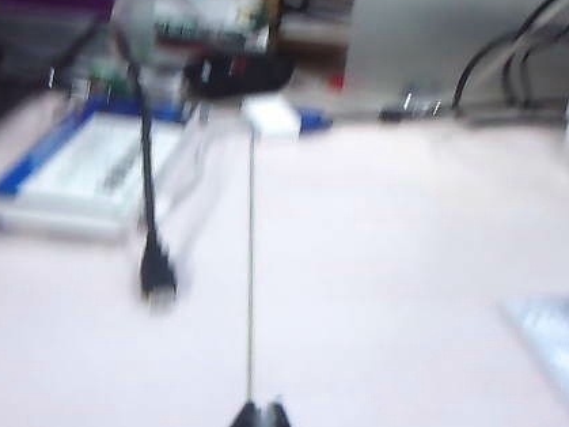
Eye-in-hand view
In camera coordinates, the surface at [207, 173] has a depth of 0.506 m.
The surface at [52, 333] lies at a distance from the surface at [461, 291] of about 0.246 m.
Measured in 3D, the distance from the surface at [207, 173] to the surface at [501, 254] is 0.238 m.
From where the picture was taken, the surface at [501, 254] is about 0.441 m away.
